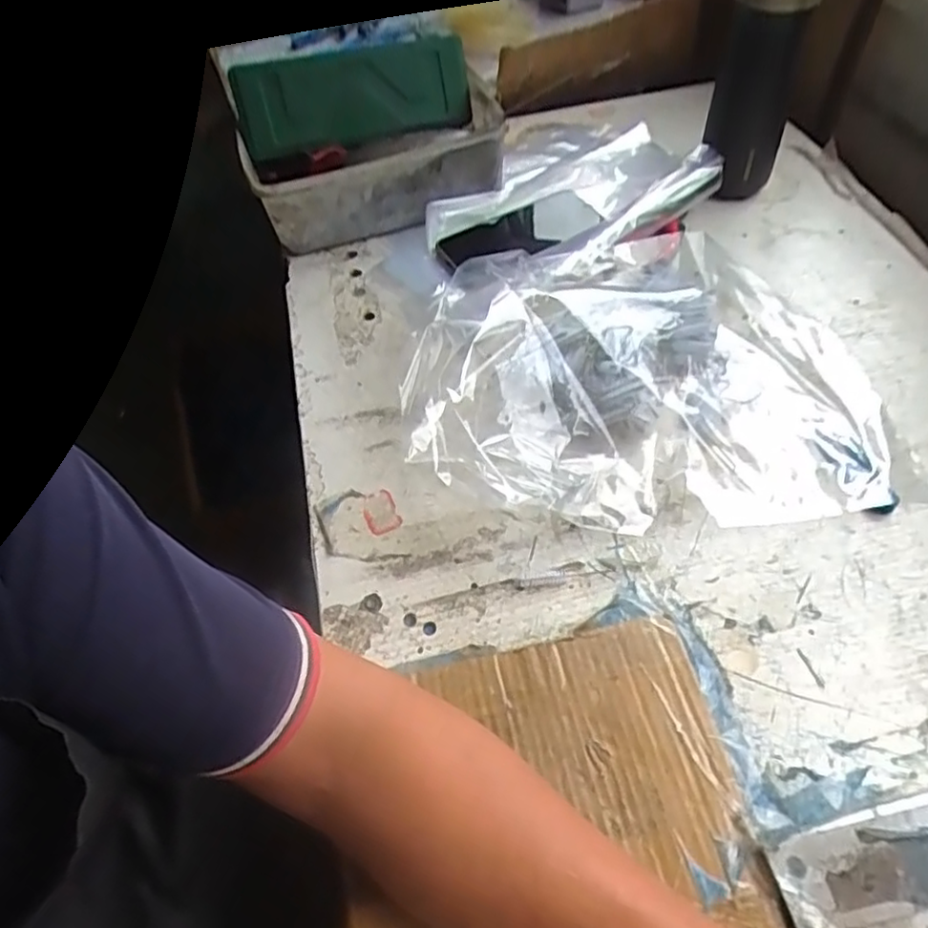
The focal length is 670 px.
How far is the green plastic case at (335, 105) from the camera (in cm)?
69.4
